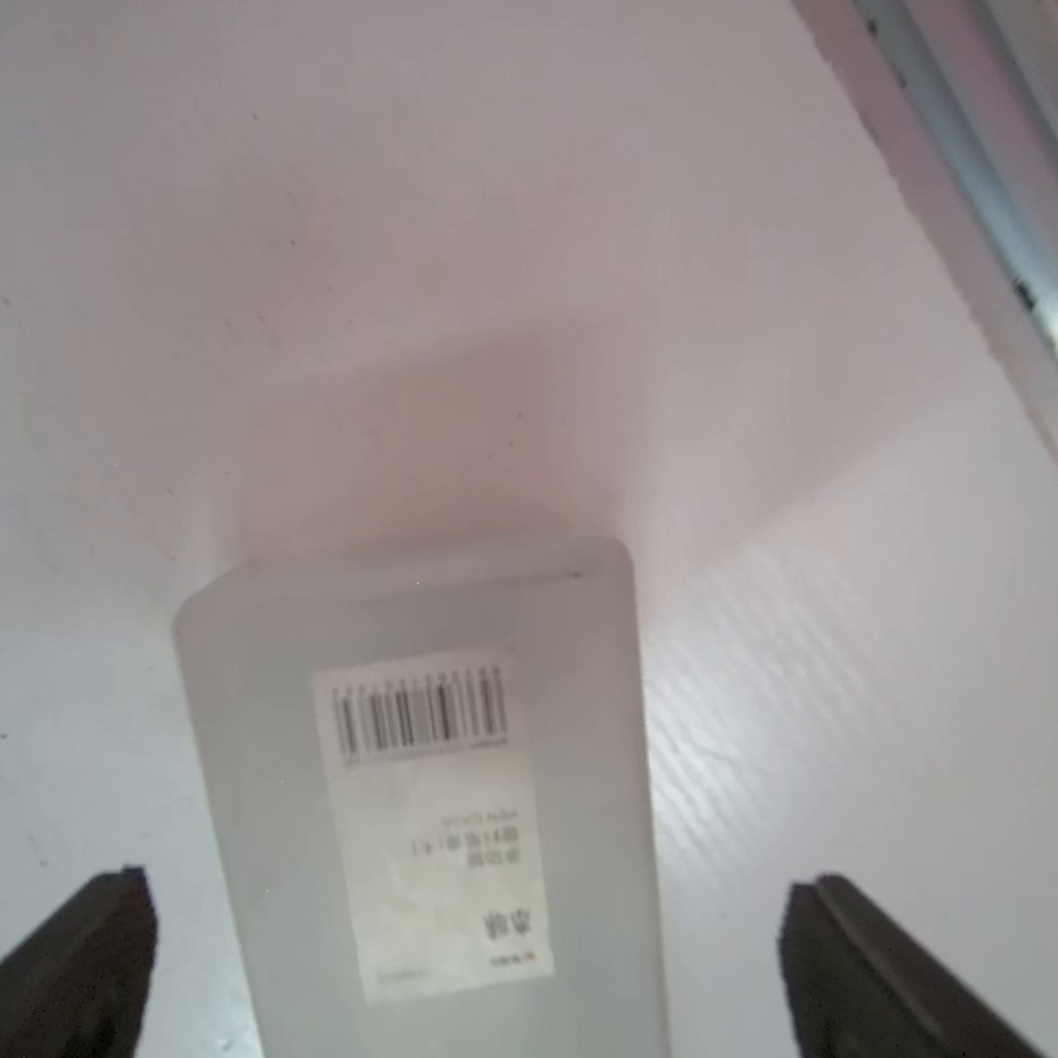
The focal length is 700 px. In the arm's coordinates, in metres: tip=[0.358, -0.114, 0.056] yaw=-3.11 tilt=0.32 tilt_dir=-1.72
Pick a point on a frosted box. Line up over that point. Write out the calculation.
Frosted box: at (412, 643)
Going straight down, the gripper lands at: (479, 836)
Offset right in the image ≈ -0.010 m
Offset up in the image ≈ 0.030 m
Image right, in the arm's axes = (cos(yaw), sin(yaw)) = (cos(-3.11), sin(-3.11)) = (-1.000, -0.032)
Image up, in the arm's axes = (-sin(yaw), cos(yaw)) = (0.032, -1.000)
Move = offset right × image right + offset up × image up = -0.010 × (-1.000, -0.032) + 0.030 × (0.032, -1.000) = (0.011, -0.030) m
Goal = tip + move = (0.358, -0.114) + (0.011, -0.030) = (0.369, -0.144) m
Length of the move = √(0.011² + (-0.030)²) = 0.032 m
Lined up to begin with (within 0.02 m)? 0.032 ≥ 0.02, so no
